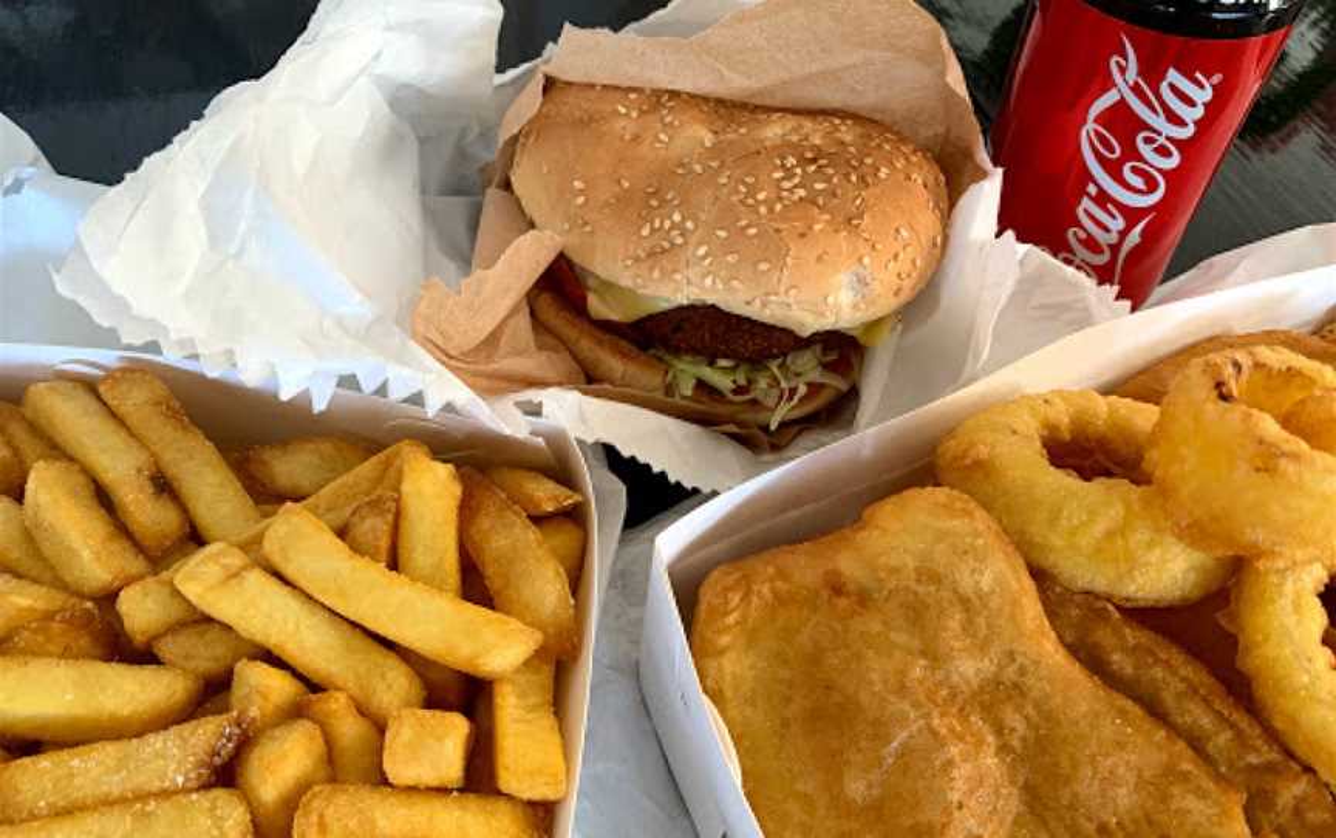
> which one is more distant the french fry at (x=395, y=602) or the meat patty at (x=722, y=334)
the meat patty
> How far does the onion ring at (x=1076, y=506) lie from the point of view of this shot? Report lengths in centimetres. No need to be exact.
52 centimetres
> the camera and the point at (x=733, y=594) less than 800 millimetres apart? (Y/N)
Y
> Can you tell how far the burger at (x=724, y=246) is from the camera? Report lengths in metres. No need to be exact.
0.56 metres
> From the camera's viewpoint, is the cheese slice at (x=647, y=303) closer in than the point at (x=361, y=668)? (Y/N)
N
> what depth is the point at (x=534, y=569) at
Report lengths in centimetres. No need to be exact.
50 centimetres
